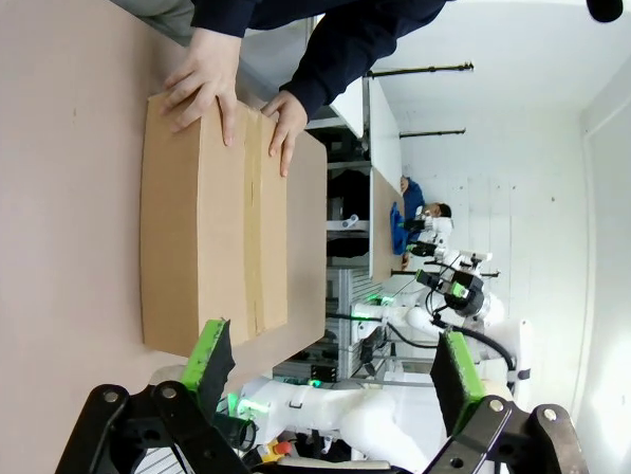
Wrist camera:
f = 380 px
**Question:** Report the depth value at the spot at (211, 234). Give it in centimetres.
**Answer:** 47 centimetres

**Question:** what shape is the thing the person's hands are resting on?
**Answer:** a rectangular box shape

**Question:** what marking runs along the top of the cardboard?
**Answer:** a strip of brown tape

**Question:** How far is it from the surface at (128, 366) over to the spot at (211, 234)? Give it in centimetres.
**Answer:** 21 centimetres

**Question:** Find the distance between the surface at (80, 251) and the camera. Give it in centimetres.
**Answer:** 39 centimetres

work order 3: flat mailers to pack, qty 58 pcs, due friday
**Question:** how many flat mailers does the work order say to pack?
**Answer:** 58 pcs

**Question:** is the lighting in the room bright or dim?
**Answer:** it's bright, with the white walls at the back looking a bit washed out.

